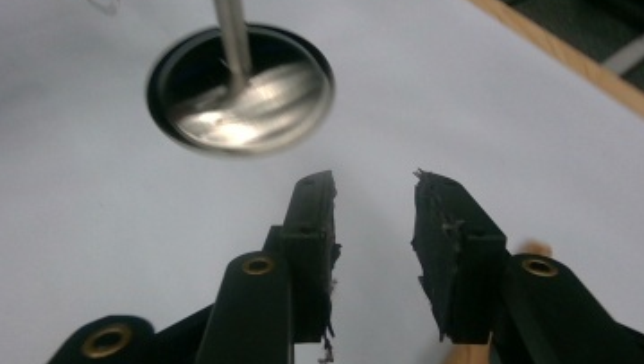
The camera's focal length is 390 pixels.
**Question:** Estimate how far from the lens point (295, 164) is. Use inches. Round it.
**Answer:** 11

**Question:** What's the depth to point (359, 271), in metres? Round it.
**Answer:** 0.24

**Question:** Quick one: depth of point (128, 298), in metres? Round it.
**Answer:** 0.23

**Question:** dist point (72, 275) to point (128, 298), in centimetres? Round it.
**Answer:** 4

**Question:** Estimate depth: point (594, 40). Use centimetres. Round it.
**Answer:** 139

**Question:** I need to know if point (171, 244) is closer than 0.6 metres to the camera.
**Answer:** yes

